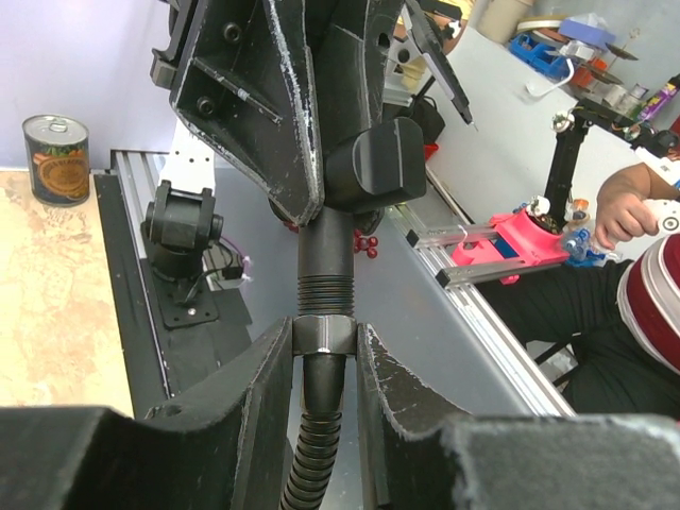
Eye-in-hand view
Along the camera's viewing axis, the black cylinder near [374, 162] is 5 inches out.
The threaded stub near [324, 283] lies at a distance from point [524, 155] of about 99 inches.
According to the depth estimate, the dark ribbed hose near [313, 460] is 5 inches from the camera.
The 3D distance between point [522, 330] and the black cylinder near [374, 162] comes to 41 inches.
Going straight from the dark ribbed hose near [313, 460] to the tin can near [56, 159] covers 24 inches.
